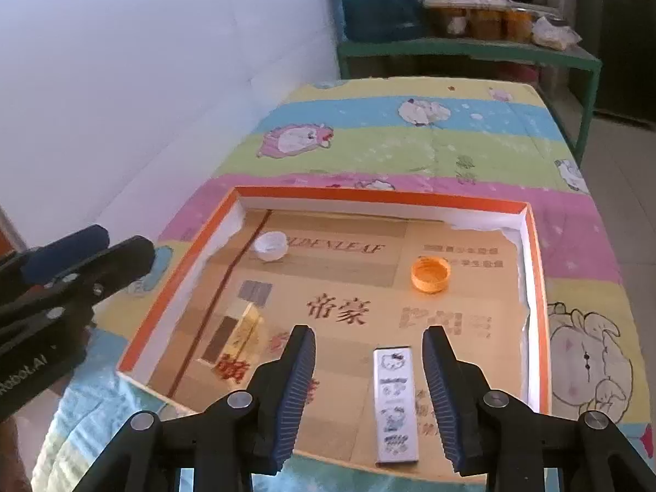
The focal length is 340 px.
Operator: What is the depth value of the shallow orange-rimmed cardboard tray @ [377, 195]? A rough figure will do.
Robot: 31cm
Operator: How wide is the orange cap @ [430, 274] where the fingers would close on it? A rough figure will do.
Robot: 3cm
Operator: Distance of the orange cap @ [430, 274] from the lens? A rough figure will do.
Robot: 26cm
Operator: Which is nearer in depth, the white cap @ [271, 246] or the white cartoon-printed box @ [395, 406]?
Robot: the white cartoon-printed box
